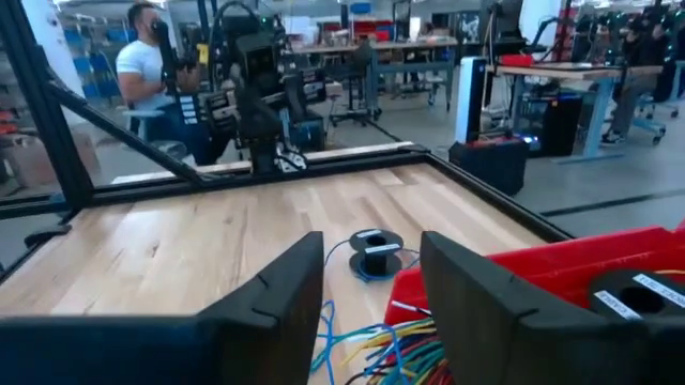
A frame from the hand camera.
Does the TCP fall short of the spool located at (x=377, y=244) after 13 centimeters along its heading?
Yep

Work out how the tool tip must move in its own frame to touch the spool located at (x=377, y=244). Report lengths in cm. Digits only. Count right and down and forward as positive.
3.4, 16.3, 29.1

